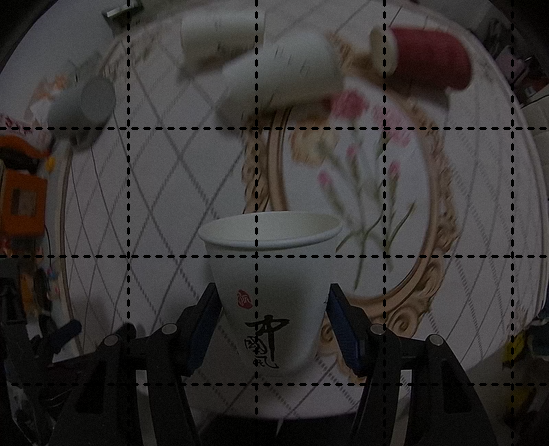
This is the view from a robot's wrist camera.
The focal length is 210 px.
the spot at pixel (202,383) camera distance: 18.1cm
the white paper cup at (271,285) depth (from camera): 8.2cm
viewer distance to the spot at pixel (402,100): 16.7cm
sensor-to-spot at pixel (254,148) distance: 18.2cm
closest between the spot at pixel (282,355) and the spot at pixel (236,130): the spot at pixel (282,355)
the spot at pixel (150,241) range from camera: 19.0cm
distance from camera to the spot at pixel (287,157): 17.8cm
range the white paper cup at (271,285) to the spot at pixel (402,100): 23.7cm
